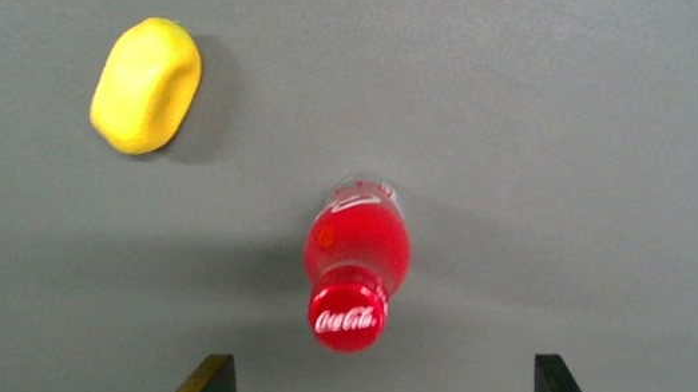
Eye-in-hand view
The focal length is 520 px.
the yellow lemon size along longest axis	8 centimeters
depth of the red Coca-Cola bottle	20 centimeters
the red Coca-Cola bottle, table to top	18 centimeters
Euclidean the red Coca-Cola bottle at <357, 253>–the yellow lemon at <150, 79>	17 centimeters
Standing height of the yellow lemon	4 centimeters
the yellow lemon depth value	29 centimeters
